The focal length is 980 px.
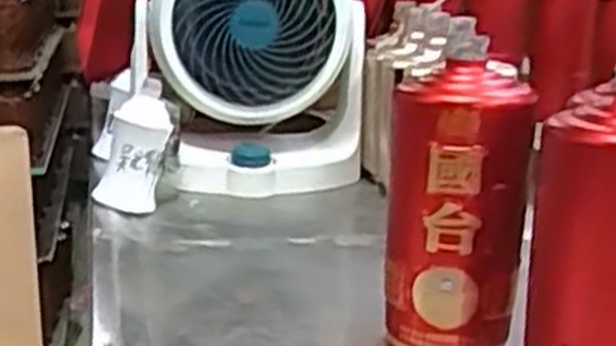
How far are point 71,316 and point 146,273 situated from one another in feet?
4.586

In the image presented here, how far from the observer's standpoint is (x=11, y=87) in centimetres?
177.3

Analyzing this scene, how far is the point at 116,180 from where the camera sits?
88.2 centimetres

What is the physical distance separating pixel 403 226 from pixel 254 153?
1.342ft

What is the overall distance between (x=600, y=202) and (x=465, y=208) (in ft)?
0.379

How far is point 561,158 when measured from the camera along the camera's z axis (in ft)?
1.583

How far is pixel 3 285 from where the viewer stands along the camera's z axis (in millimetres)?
1863

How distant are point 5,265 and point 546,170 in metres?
1.551

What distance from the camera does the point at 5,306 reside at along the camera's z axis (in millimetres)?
1866

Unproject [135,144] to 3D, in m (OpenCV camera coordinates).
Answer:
(-0.156, -0.026, 0.874)

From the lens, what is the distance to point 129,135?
873 mm

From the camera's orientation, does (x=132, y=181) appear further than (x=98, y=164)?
No

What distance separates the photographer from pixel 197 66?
3.146ft

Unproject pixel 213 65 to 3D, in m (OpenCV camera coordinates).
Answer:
(-0.093, -0.106, 0.958)

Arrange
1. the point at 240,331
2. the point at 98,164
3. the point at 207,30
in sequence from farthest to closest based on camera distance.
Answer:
the point at 98,164 > the point at 207,30 > the point at 240,331

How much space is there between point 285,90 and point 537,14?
437mm

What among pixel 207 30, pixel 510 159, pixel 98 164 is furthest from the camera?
pixel 98 164

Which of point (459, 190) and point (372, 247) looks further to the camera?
point (372, 247)

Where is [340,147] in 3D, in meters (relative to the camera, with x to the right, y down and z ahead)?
(0.034, -0.027, 1.035)

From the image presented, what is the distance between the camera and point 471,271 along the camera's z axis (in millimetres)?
587

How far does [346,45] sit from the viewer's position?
1.002m

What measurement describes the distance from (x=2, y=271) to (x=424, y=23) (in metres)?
1.177

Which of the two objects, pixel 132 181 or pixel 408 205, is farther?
pixel 132 181
